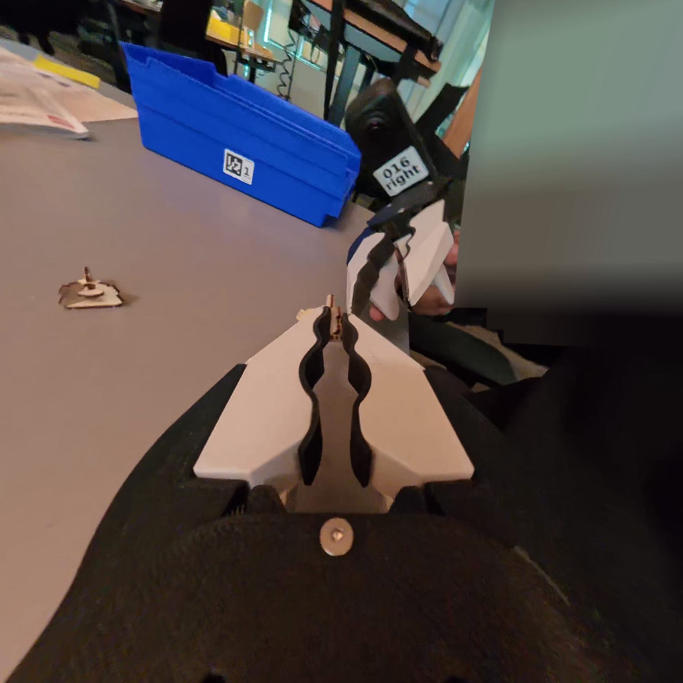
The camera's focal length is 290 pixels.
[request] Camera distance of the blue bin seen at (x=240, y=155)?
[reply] Approximately 37.7 centimeters.
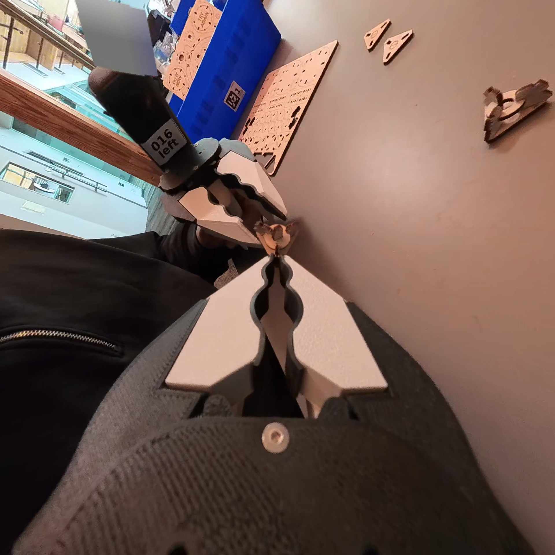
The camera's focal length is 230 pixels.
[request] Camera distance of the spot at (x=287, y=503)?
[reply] Approximately 4.1 centimeters.
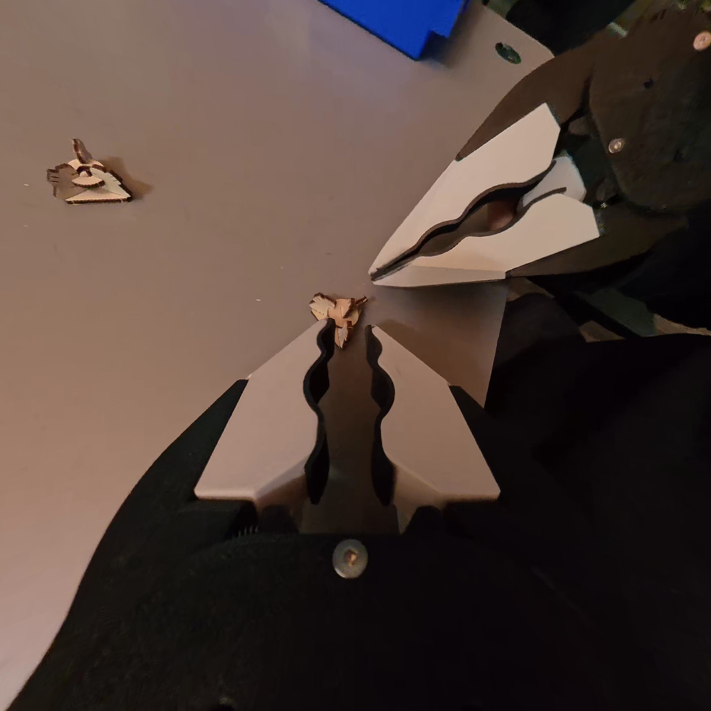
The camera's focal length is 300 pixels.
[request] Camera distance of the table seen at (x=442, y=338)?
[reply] Approximately 19.0 centimeters.
